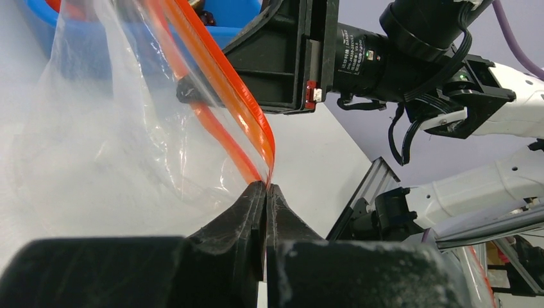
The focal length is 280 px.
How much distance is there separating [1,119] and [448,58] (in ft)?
1.564

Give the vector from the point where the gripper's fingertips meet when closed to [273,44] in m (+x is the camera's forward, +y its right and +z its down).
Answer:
(0.051, 0.003, -0.098)

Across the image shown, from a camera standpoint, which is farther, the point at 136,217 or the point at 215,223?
the point at 136,217

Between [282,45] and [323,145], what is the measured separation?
500 mm

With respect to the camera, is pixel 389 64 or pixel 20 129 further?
pixel 20 129

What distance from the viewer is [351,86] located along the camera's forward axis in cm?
23.4

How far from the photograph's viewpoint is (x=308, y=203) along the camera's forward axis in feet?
1.831

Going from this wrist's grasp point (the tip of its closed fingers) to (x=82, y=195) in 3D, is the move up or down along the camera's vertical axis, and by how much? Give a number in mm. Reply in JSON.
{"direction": "down", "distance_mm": 30}

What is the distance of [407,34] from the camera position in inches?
8.18

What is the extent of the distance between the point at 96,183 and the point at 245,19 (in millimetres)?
427

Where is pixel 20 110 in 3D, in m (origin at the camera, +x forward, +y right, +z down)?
(0.339, -0.314, -0.058)

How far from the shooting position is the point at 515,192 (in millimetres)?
398

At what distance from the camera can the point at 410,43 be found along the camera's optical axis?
0.210 m

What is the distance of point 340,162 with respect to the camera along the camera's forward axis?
69.1 cm

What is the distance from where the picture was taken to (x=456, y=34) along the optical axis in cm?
20.5

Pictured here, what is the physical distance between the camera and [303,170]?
594 millimetres

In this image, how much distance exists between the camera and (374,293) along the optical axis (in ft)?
0.098

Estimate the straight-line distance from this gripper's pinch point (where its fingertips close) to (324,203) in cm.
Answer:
45.4

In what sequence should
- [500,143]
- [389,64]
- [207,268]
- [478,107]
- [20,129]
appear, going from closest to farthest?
[207,268] < [389,64] < [478,107] < [20,129] < [500,143]

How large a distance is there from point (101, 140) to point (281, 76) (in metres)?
0.305

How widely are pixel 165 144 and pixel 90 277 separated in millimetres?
379

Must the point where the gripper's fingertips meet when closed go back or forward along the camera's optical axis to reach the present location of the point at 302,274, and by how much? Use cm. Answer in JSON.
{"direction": "back", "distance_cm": 11.8}

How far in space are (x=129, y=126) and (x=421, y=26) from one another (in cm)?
35.7

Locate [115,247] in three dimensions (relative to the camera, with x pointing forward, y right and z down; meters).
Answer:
(0.033, -0.019, 0.011)

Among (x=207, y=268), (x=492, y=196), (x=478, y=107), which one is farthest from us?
(x=492, y=196)

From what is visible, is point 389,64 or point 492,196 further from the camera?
point 492,196

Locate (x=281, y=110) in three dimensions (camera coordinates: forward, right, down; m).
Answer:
(0.213, 0.004, -0.036)
